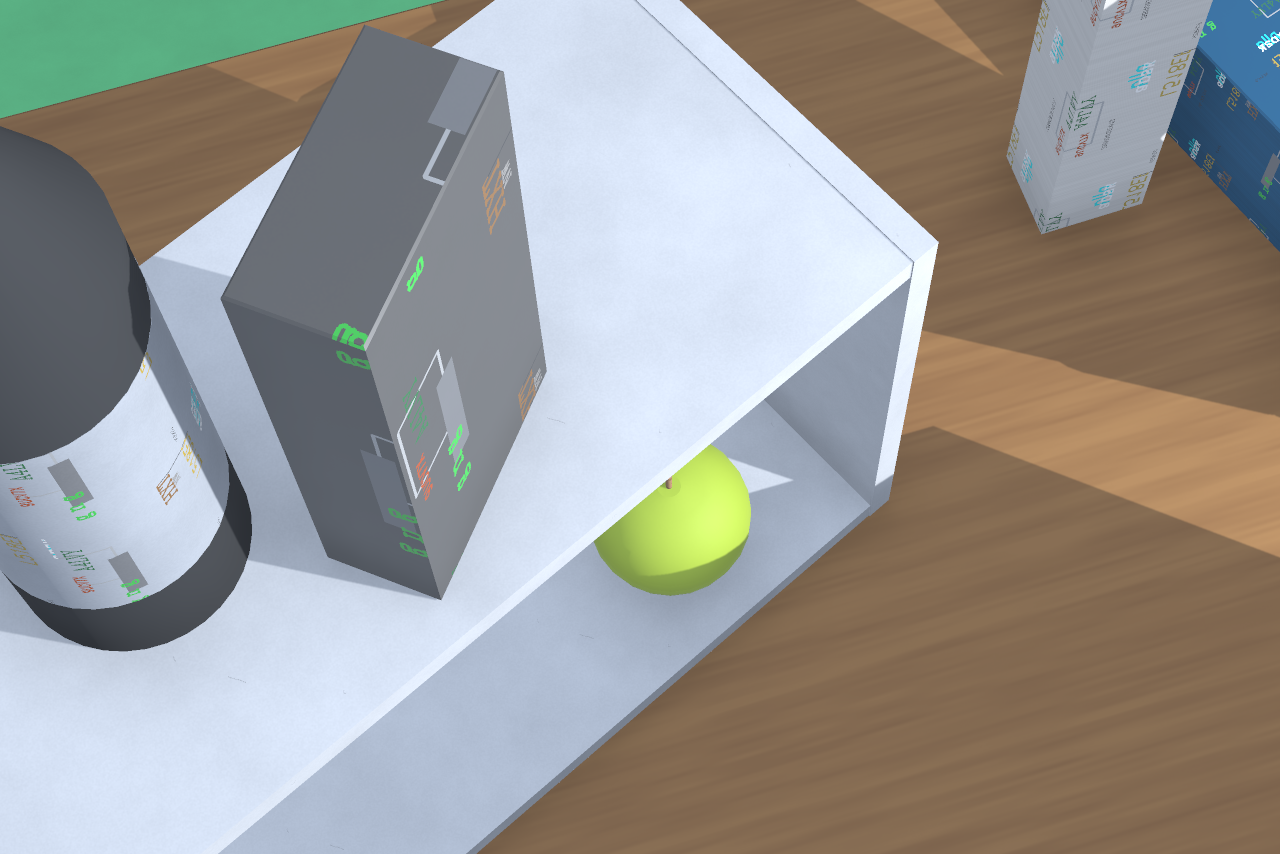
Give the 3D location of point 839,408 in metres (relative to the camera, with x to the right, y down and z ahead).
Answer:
(0.078, -0.007, 0.934)

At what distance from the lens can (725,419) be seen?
2.503 ft

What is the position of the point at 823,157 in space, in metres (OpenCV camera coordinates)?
(0.062, -0.091, 0.798)

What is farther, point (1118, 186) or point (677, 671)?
point (1118, 186)

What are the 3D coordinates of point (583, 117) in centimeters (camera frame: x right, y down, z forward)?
(-1.9, -10.5, 80.7)

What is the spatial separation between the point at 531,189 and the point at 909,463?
0.889 feet

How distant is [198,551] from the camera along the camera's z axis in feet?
2.299

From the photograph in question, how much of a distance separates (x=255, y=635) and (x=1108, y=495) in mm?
408

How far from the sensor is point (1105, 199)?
103.1 centimetres

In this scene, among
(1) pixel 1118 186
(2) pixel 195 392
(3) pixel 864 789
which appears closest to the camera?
(2) pixel 195 392

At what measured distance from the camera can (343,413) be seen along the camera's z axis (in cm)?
61.9

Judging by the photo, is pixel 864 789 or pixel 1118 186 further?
pixel 1118 186

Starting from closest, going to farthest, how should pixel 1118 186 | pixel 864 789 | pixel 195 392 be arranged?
pixel 195 392
pixel 864 789
pixel 1118 186

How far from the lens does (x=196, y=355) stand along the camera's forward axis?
775 millimetres

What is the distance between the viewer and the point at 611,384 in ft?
2.517

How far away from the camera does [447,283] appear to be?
62.1cm

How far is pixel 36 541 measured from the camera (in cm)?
64.7

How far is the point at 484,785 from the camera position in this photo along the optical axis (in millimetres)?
939

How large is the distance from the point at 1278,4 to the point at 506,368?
45.3cm

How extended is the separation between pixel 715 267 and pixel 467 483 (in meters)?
0.123

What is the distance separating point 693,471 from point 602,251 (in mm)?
163

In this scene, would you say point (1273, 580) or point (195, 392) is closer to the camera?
point (195, 392)

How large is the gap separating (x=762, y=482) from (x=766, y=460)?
0.033 ft
